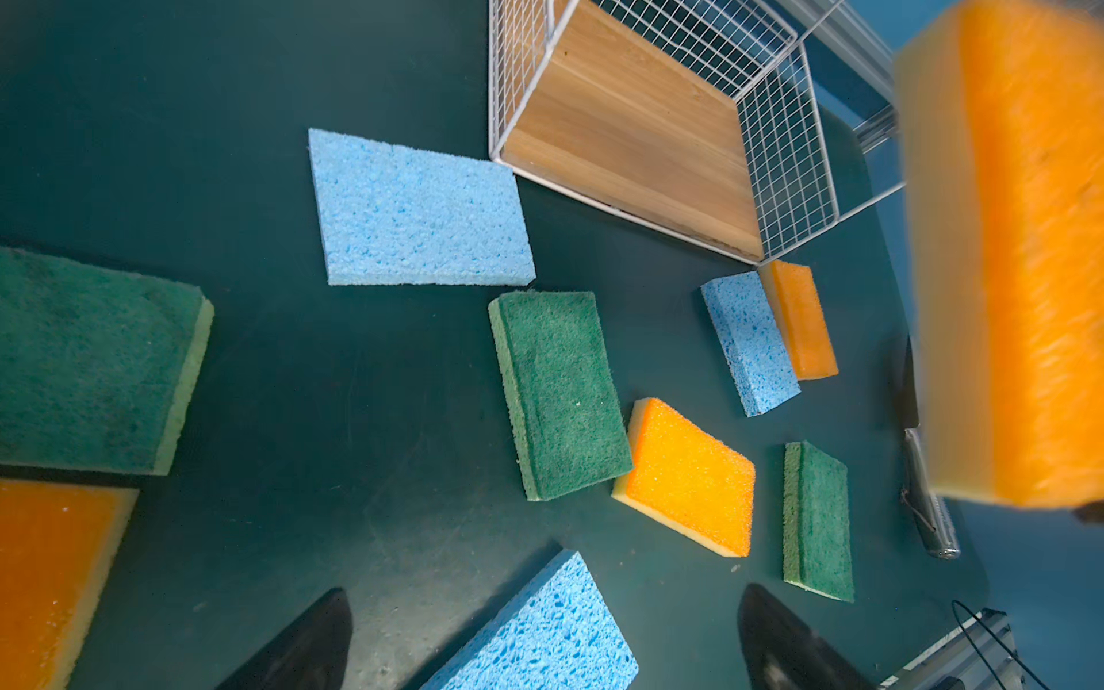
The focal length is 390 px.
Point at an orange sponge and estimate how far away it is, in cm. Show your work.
Position in the image: (687, 485)
Edge pixels: (666, 526), (713, 438)
Size in the image = sqrt((713 - 666)^2 + (526 - 438)^2) = 100 px
Actual size ≈ 6.9 cm
Depth = focal length * actual size / size in the image = 390 * 6.9 / 100 = 26.9 cm
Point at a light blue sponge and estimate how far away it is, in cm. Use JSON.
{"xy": [756, 355], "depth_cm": 34.3}
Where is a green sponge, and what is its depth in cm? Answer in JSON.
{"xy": [546, 326], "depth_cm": 23.0}
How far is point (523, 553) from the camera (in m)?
0.22
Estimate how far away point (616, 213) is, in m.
0.31
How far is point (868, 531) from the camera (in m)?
0.40
